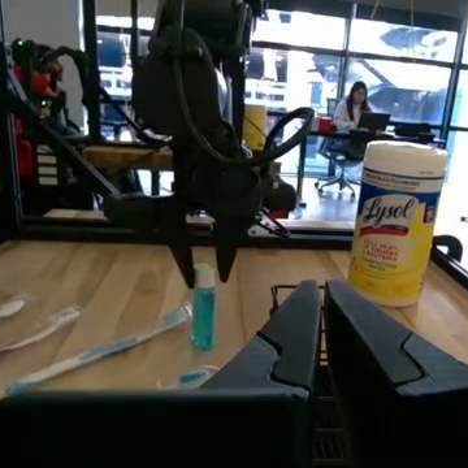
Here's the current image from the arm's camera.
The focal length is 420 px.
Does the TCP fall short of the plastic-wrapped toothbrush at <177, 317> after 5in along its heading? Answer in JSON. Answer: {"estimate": true}
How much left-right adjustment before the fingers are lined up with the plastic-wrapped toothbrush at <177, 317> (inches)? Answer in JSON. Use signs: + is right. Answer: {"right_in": -5.5}
